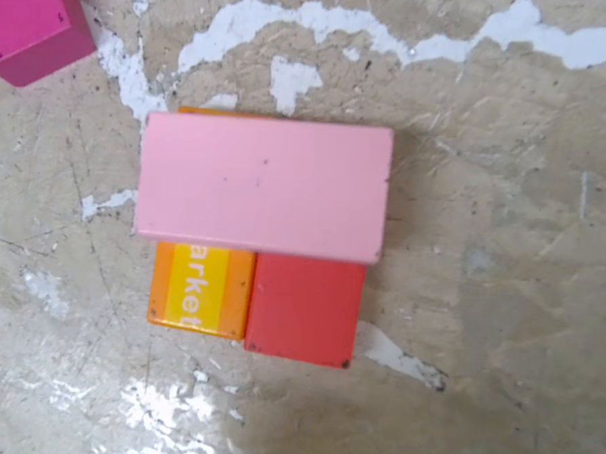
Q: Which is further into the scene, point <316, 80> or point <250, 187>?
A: point <316, 80>
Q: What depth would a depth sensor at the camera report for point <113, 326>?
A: 138 millimetres
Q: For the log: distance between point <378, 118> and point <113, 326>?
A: 100 millimetres
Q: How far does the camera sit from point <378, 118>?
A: 141 millimetres
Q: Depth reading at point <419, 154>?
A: 139 millimetres
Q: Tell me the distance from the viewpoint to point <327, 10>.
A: 145 millimetres
